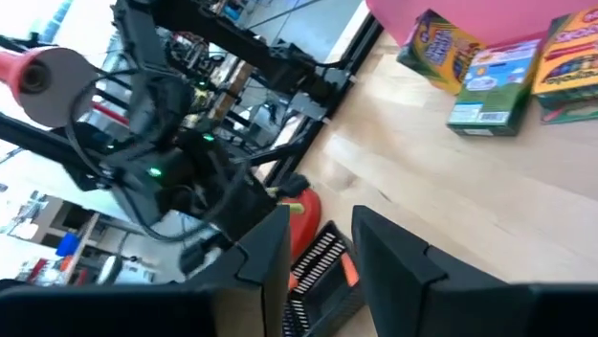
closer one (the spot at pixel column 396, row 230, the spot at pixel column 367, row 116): The spot at pixel column 396, row 230
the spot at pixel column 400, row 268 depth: 6.9 centimeters
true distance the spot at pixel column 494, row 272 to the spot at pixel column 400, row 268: 29.4 centimeters
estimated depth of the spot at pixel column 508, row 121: 33.5 centimeters
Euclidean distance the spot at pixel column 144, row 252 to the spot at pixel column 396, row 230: 559.3 centimeters
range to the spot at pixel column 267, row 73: 62.1 centimeters
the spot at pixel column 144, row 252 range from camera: 491.9 centimeters
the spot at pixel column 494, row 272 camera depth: 30.0 centimeters
